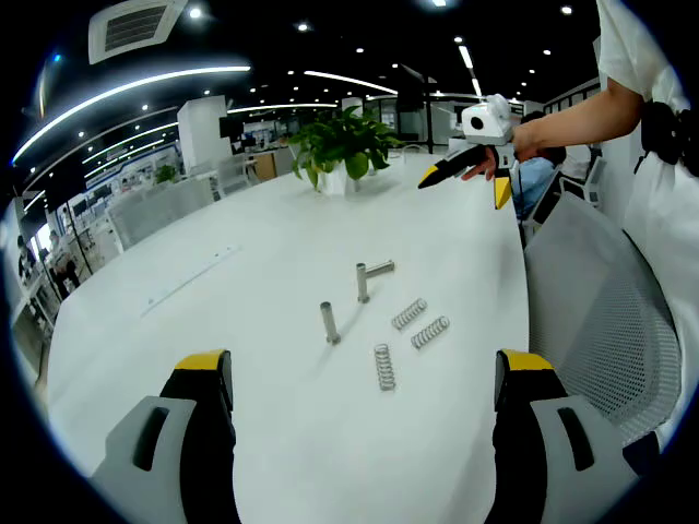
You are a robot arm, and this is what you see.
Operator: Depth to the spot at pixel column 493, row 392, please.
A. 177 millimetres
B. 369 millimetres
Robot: A
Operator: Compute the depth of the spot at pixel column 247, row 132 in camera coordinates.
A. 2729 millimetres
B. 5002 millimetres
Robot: B
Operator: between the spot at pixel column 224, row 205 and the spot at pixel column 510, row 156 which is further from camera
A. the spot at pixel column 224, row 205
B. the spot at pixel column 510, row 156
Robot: A
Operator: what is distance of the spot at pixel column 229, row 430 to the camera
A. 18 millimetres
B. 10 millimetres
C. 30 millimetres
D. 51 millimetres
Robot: D
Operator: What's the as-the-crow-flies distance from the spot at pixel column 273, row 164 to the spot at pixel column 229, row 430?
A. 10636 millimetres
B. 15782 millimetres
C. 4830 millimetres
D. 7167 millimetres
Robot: C
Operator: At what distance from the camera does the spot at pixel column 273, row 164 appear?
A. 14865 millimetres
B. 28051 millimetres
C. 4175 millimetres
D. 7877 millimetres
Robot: C
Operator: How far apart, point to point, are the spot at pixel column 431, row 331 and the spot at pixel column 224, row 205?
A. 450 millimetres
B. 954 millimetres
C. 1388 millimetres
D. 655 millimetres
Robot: B
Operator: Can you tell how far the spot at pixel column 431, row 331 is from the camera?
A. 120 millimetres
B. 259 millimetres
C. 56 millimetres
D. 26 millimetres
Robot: B
